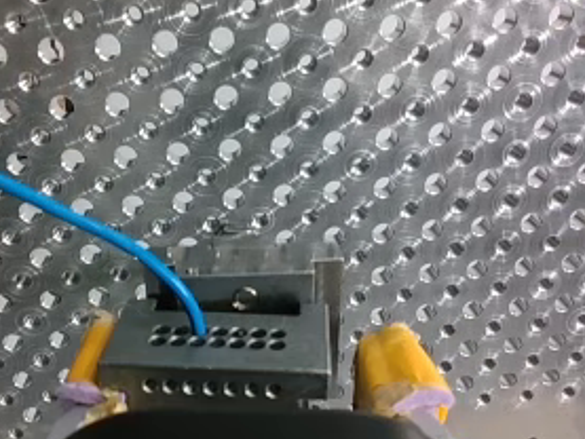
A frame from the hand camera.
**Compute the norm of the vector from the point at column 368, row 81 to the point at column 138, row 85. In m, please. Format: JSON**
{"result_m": 0.084}

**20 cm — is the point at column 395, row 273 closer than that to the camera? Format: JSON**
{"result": false}

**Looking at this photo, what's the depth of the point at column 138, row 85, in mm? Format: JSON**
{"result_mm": 229}

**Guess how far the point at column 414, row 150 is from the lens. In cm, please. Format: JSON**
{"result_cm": 25.2}

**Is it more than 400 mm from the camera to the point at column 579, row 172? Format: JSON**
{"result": false}

